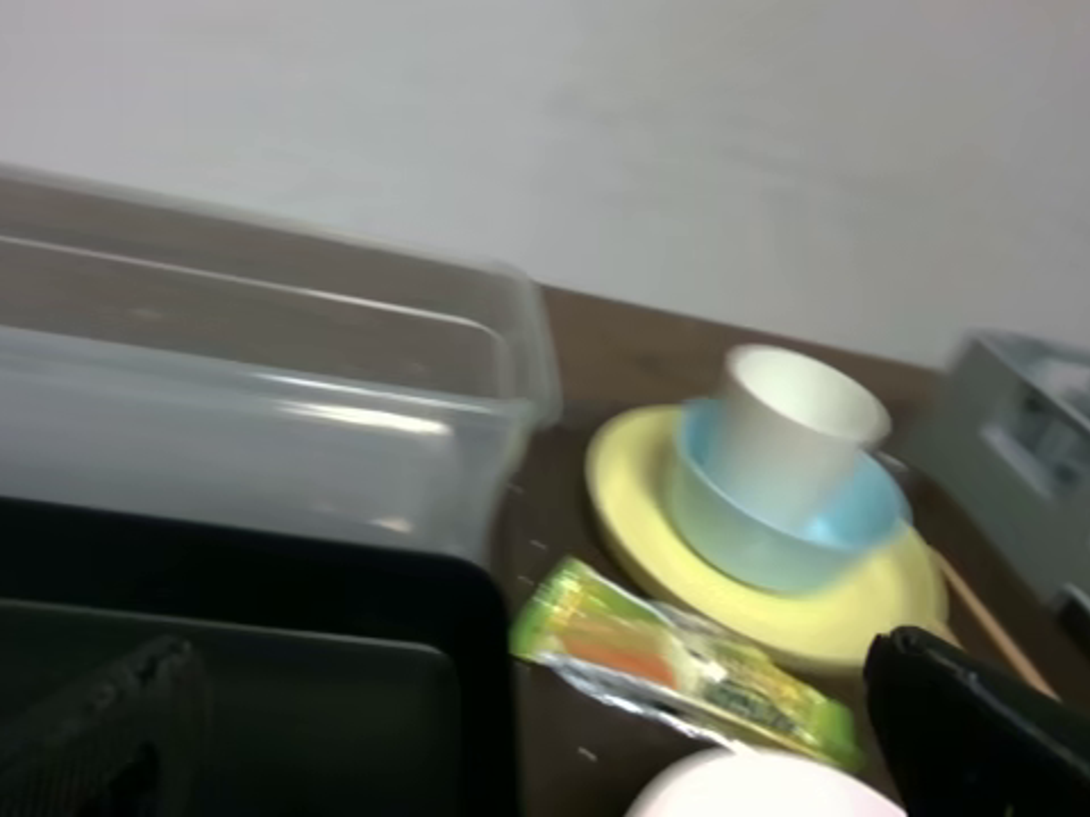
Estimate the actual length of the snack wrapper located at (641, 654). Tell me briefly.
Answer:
Probably 14.4 centimeters.
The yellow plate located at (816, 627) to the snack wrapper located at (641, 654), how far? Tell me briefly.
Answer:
It's about 9.7 centimeters.
